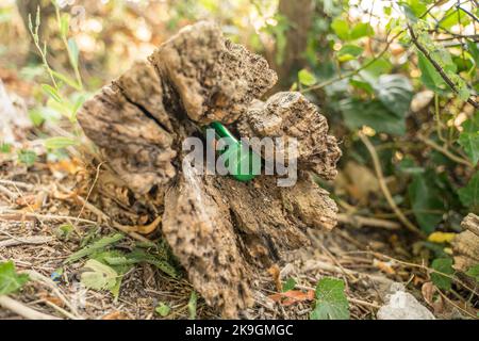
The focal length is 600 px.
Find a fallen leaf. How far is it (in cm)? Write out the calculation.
Position in the image: (292, 296)
Edges: (269, 297), (313, 294)
Size in pixels = √((313 − 269)² + (297 − 294)²) = 44 px
Actual size ≈ 3.4 cm
Depth = focal length × actual size ÷ size in pixels = 600 × 3.4 ÷ 44 = 46.4 cm
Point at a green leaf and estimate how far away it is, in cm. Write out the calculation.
Position in the image: (372, 116)
Edges: (340, 107), (405, 127)
Size in pixels = √((405 − 340)² + (127 − 107)²) = 68 px
Actual size ≈ 7.1 cm
Depth = focal length × actual size ÷ size in pixels = 600 × 7.1 ÷ 68 = 62.6 cm
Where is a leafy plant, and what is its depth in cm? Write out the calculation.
Position in the image: (95, 247)
Edges: (65, 261), (122, 234)
Size in pixels = √((122 − 65)² + (261 − 234)²) = 63 px
Actual size ≈ 4.9 cm
Depth = focal length × actual size ÷ size in pixels = 600 × 4.9 ÷ 63 = 46.7 cm
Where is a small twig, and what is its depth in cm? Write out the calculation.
Position in the image: (385, 187)
Edges: (359, 132), (422, 237)
Size in pixels = √((422 − 359)² + (237 − 132)²) = 122 px
Actual size ≈ 13.5 cm
Depth = focal length × actual size ÷ size in pixels = 600 × 13.5 ÷ 122 = 66.4 cm
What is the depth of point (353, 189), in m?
0.699
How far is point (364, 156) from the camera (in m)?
0.685
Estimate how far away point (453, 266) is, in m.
0.501
